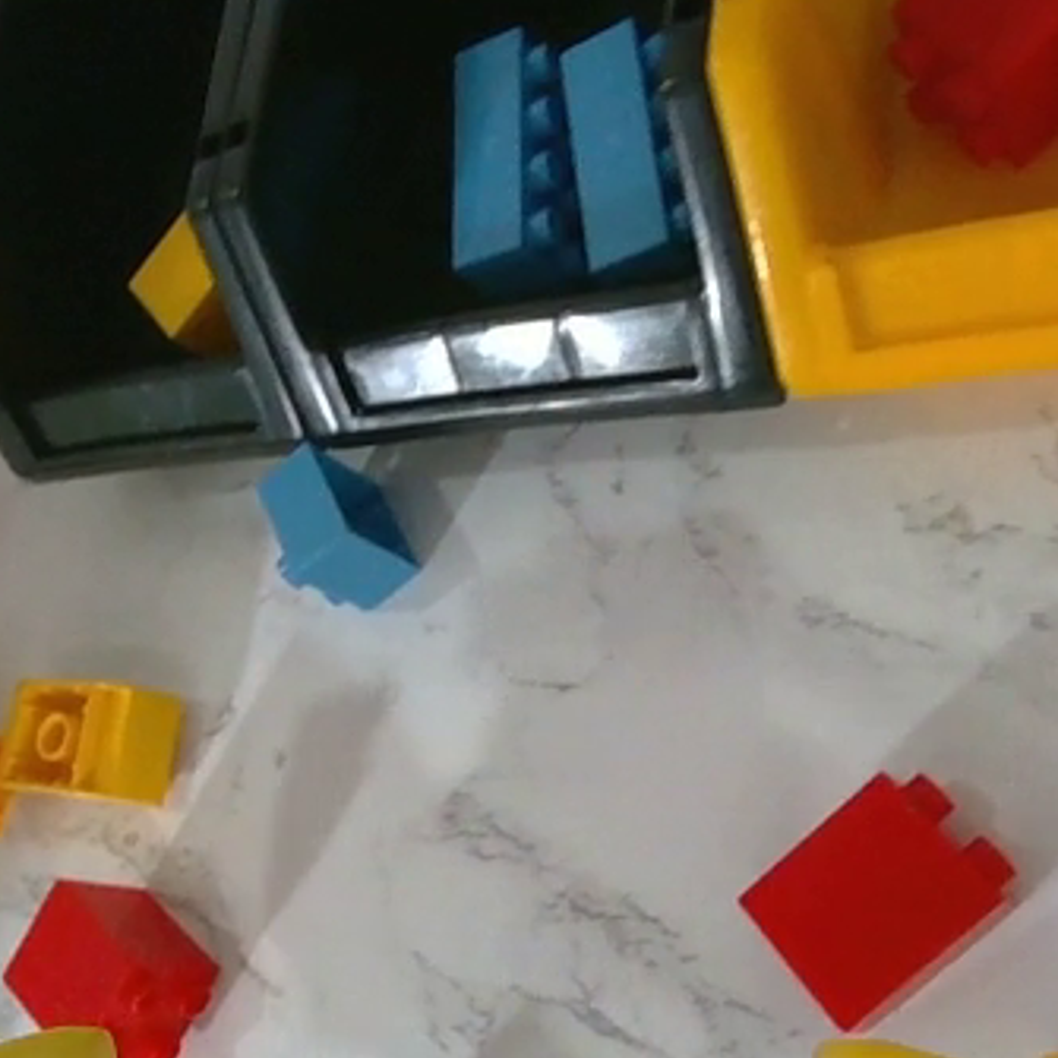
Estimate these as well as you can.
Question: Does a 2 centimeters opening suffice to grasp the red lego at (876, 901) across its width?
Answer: no

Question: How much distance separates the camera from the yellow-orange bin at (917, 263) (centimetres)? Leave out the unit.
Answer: 22.3

